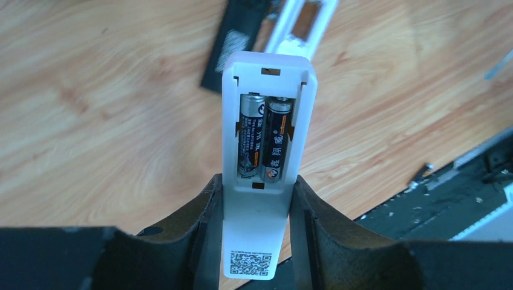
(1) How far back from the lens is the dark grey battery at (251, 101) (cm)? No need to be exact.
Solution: 10 cm
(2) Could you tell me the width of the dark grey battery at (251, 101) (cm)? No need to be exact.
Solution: 1 cm
